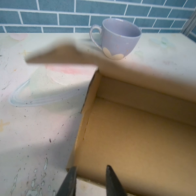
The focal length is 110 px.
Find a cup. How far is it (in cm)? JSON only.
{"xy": [120, 38], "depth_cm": 29.2}
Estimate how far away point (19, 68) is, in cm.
27.9
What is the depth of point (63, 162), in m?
0.178
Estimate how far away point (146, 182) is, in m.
0.168
